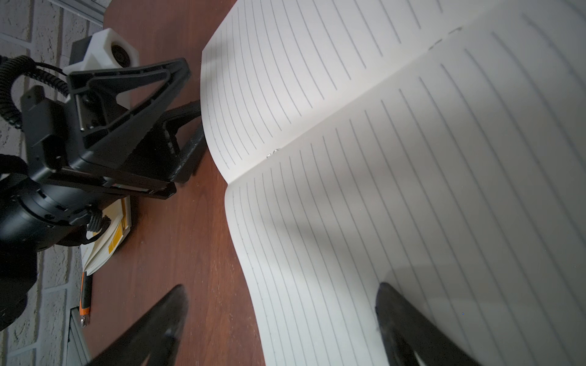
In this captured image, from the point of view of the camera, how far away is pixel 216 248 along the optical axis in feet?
0.57

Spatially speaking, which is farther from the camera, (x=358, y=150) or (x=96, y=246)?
(x=96, y=246)

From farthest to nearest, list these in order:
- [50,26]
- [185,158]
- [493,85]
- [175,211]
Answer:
1. [50,26]
2. [175,211]
3. [185,158]
4. [493,85]

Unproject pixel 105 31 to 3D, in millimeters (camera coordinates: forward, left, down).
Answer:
(183, 161, -124)

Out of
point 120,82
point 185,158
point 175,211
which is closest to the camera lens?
point 120,82

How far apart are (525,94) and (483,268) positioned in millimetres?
58

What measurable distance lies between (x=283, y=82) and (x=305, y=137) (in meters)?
0.04

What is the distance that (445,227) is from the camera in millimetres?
81

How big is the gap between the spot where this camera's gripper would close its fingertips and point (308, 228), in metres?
0.04

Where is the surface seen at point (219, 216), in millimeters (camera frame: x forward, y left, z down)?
(173, 55, 28)

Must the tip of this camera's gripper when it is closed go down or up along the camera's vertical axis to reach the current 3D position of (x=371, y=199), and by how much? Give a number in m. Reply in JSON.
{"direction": "up", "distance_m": 0.042}

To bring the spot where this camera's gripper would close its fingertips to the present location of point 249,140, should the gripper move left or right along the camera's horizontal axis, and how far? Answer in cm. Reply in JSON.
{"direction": "left", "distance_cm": 2.6}

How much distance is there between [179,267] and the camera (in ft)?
0.69

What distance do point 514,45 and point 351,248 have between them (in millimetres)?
94

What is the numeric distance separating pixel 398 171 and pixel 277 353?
12.5 centimetres

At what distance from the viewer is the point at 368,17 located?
9.9 centimetres

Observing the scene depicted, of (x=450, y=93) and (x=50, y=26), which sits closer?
(x=450, y=93)

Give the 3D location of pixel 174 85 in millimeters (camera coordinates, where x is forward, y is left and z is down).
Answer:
(138, 75, -59)

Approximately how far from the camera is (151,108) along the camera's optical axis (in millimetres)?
138

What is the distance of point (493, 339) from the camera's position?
7.3cm

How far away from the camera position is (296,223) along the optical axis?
12.3 centimetres

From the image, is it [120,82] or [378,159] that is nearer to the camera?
[378,159]

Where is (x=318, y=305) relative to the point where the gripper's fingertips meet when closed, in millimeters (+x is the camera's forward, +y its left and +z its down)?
(18, -18, 14)

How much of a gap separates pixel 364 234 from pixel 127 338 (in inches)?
3.82

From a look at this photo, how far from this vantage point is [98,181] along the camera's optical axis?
0.488ft

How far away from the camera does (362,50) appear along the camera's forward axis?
0.10m
